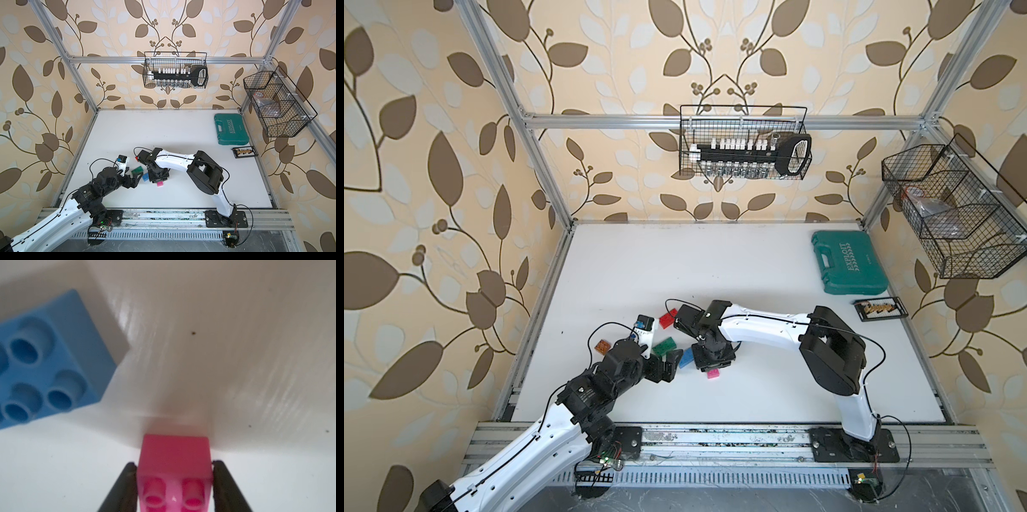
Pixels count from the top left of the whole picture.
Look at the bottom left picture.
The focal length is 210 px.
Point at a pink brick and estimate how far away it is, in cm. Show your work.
Pixel: (176, 451)
Edge pixels: (137, 479), (212, 483)
Size in the image = sqrt((212 - 137)**2 + (483 - 479)**2) = 75 px
Physical size ~ 3.0 cm
Distance = focal length * physical size / size in the image = 210 * 3.0 / 75 = 8.4 cm
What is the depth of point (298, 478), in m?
0.117
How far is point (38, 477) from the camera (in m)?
0.121
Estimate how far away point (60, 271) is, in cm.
6.9
